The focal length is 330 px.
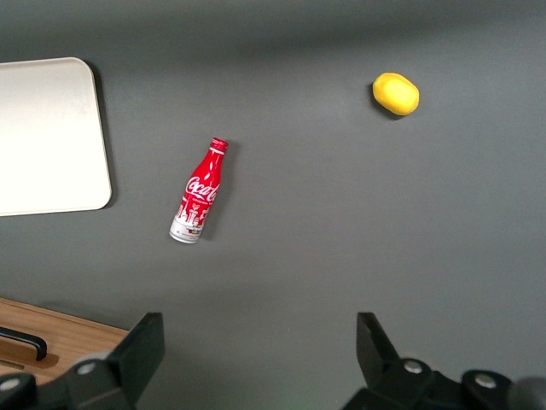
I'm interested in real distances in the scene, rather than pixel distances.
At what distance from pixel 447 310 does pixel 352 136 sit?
0.381m

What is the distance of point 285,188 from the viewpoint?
1.949 ft

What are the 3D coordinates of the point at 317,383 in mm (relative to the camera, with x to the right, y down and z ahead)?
(82, 357, 657)

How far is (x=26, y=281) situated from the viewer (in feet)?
2.081

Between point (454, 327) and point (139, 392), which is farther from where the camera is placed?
point (454, 327)

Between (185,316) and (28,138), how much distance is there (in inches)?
17.16

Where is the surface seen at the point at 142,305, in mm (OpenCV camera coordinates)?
(-261, 195, 638)

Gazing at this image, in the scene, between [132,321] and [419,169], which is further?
[132,321]

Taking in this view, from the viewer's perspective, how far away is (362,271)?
2.025ft

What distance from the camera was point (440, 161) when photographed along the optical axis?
1.908ft

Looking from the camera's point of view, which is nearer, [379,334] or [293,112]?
[379,334]

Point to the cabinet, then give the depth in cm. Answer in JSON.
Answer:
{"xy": [59, 337], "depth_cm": 58.1}

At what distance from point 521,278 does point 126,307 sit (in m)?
0.759

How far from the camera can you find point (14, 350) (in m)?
0.530

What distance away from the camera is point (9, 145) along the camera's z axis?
0.592 metres

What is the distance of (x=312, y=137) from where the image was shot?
579 mm

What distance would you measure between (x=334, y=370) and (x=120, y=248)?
48.0cm

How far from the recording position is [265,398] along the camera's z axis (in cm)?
66.4

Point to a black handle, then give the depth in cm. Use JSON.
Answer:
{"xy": [21, 336], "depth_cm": 52.8}
